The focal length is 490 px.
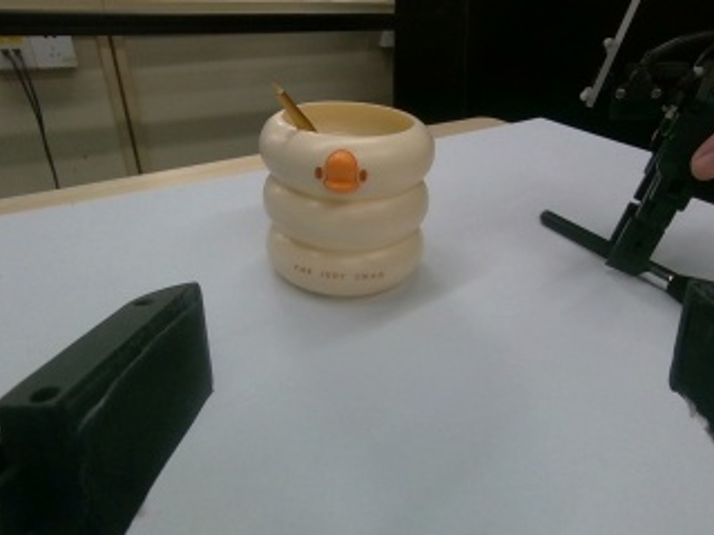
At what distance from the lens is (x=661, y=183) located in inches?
11.03

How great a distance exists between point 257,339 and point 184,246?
0.391 feet

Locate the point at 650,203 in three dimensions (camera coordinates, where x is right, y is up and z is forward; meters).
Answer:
(0.187, 0.041, 0.295)

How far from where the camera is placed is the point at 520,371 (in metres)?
0.248

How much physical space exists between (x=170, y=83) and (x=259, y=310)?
1.324 meters

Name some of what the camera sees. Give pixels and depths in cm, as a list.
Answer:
- pot (346, 201): 26.3 cm
- slim black pen (576, 232): 36.3 cm

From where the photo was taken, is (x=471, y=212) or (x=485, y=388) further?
(x=471, y=212)

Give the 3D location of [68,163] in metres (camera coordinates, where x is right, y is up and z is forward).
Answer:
(-0.758, 0.273, 1.325)

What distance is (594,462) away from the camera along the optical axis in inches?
7.91

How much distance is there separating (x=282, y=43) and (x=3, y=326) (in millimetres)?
1474

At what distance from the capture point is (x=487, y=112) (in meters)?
1.482

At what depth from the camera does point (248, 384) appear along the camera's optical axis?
238mm

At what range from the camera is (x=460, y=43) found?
4.712 ft

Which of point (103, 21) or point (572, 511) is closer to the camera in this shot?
point (572, 511)

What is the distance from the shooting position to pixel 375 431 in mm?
215

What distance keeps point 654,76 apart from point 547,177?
215 mm

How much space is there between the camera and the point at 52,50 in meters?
1.192

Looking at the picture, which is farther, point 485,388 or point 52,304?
point 52,304
